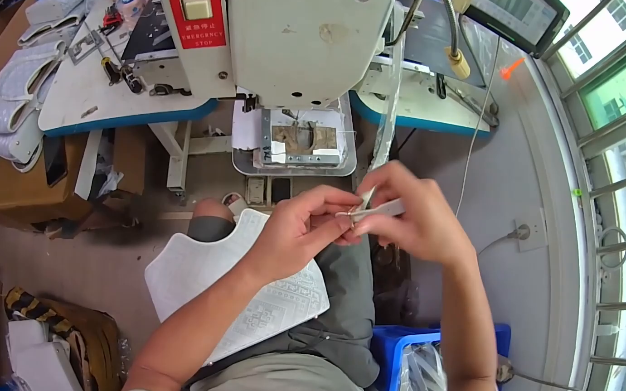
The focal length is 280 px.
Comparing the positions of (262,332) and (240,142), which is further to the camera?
(262,332)

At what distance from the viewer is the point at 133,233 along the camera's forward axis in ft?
3.288

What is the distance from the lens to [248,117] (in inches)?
14.61

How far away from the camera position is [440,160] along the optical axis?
3.488 ft

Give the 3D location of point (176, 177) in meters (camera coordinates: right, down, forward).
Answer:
(-0.529, -0.079, 1.009)

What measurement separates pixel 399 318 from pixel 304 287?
682 millimetres

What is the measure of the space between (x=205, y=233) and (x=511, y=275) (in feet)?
2.343

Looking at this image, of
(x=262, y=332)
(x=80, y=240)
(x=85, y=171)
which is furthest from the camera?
(x=80, y=240)

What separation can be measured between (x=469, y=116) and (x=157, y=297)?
31.79 inches

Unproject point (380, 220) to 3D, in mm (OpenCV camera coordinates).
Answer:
(69, 25, 278)

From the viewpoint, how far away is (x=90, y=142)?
584mm

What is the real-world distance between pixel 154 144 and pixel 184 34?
0.964m

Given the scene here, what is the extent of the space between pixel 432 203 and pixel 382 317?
0.883 m

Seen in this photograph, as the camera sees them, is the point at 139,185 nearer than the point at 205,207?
No

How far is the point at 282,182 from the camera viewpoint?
121.8 centimetres

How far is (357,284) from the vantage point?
0.551m

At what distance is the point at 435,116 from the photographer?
23.47 inches

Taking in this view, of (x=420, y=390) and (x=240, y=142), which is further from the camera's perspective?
(x=420, y=390)

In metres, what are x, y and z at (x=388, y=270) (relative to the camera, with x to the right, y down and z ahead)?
(0.336, 0.325, 1.181)

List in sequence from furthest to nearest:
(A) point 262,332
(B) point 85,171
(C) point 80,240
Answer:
(C) point 80,240, (B) point 85,171, (A) point 262,332

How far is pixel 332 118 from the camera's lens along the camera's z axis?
39.7cm

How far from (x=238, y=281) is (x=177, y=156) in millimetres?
881

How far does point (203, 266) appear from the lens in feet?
1.555
